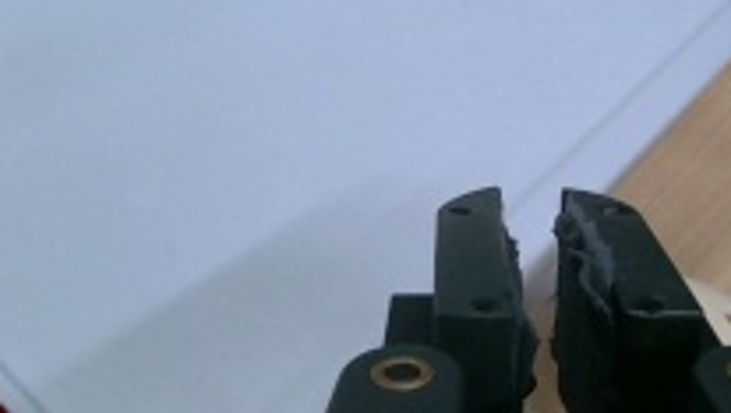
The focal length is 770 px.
How far off is the spot at (595,195) from the spot at (422,280), in centimetres? No need to be exact.
3 cm
How far off is the spot at (150,284) from the spot at (407,12), in centimetres? No need to be exact.
8 cm
How far off is the spot at (644,298) from the spot at (104,333), in centimetres? No need to be exact.
6 cm
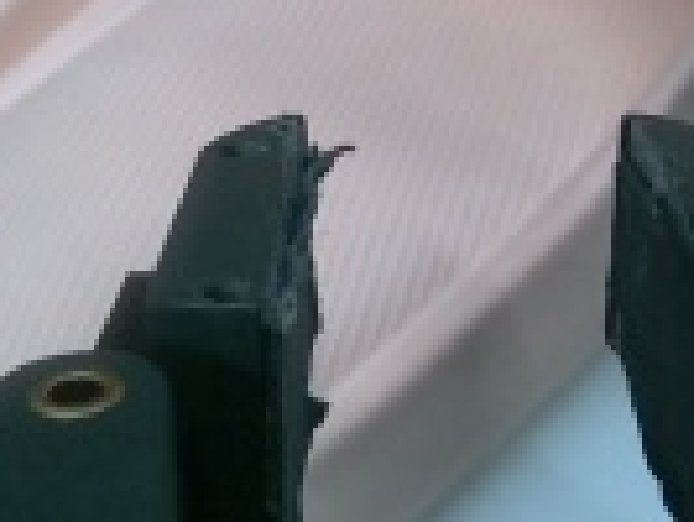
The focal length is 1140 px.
How far off is the spot at (23,284) from the spot at (581,404), in centimetres? No need to be exact.
9 cm
How far off is the spot at (294,44) from the spot at (65,112), in centimetres? No need to be exact.
4 cm
How far off is the spot at (461,133) from the spot at (200,461), in centimetres? No need to be exact.
12 cm
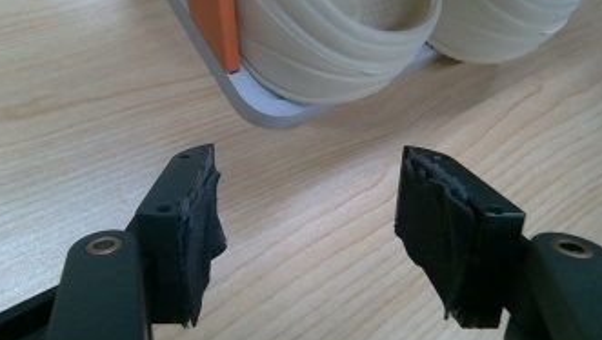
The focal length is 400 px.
How far off is the spot at (350,70) from the spot at (415,70), in centimetres? No need to be exact.
10 cm
How far off is the spot at (364,233) from the spot at (337,100), in centimetres? No need to be exact.
6 cm
How far off is the spot at (211,122) from the spot at (179,66), in centimetres? No need to be exact.
3 cm
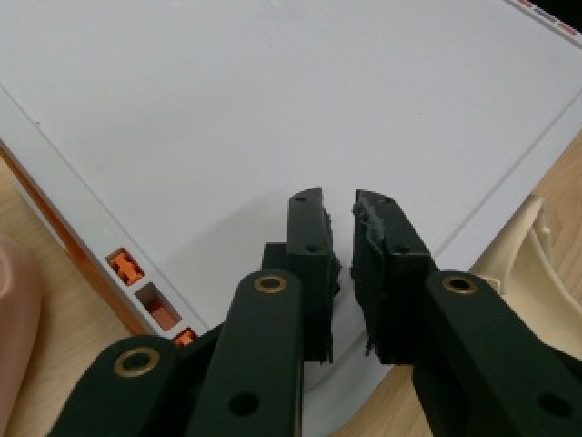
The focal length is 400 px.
How far off is the spot at (91,51) from the spot at (571,162), in centimetres? No need to be exact.
46 cm
How far off is the spot at (220,128) from the spot at (31,243), in centimetres? No need to be exact.
22 cm
How far off is the spot at (464,235) from the spot at (117,259), in centimetres? No need to be exact.
9 cm
